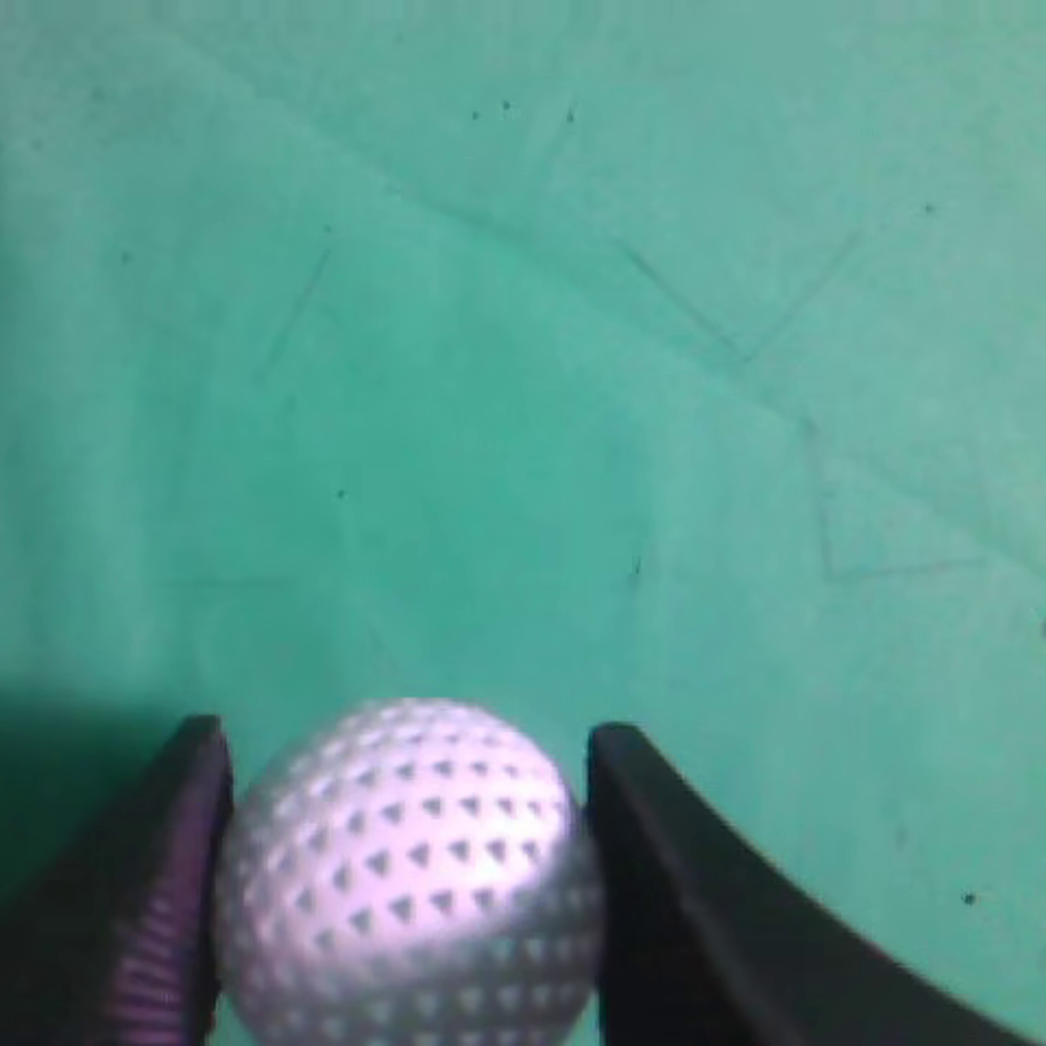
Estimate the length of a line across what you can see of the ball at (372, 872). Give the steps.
Physical size ≈ 3.4 cm
Opposite edges: (216, 872), (598, 872)
Apparent size = 598 − 216 = 382 px
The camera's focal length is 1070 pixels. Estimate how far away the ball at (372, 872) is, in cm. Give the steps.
Distance = focal length × physical size ÷ apparent size = 1070 × 3.4 ÷ 382 = 9.5 cm
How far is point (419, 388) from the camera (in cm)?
21.1
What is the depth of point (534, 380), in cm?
21.0
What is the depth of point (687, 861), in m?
0.086
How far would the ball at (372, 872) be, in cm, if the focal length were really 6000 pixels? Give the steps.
Distance = focal length × physical size ÷ apparent size = 6000 × 3.4 ÷ 382 = 53.4 cm
